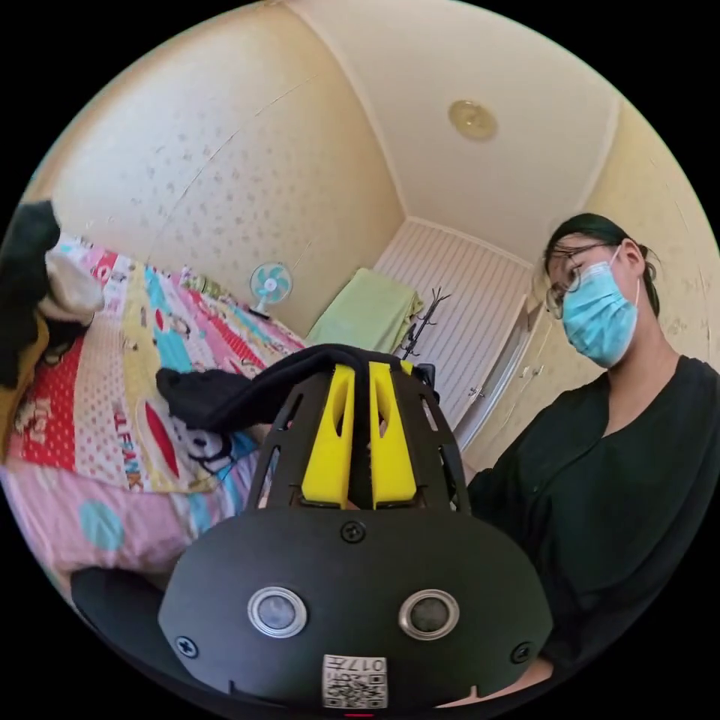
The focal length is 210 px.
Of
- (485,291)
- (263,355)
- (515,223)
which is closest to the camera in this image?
(263,355)

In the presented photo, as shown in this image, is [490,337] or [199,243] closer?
[199,243]

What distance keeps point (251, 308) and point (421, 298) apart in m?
2.204

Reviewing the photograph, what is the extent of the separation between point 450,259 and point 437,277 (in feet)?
1.202

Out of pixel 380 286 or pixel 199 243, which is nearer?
pixel 199 243

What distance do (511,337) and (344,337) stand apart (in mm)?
1910

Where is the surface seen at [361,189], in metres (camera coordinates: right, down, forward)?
(-0.021, -2.123, 2.001)

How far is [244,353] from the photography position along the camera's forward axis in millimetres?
836

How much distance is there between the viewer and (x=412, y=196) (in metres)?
2.452

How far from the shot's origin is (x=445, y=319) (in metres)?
2.708

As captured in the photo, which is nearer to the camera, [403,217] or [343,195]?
[343,195]

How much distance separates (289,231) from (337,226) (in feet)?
2.189

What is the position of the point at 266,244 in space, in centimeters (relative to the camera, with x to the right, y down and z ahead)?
(-88.7, -111.6, 162.5)

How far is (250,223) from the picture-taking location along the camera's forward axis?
1.381m

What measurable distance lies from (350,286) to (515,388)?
232.4cm

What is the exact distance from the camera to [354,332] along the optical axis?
2.620 m

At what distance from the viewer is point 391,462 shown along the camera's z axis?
0.230 ft

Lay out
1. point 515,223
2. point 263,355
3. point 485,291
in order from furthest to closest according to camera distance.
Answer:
point 485,291, point 515,223, point 263,355

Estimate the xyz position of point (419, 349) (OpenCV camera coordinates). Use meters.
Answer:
(0.759, -0.233, 2.794)

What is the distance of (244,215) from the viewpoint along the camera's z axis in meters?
1.292

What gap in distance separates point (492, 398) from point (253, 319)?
2.306 m

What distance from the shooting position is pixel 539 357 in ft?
3.969

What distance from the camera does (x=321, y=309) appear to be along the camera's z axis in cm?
273.2
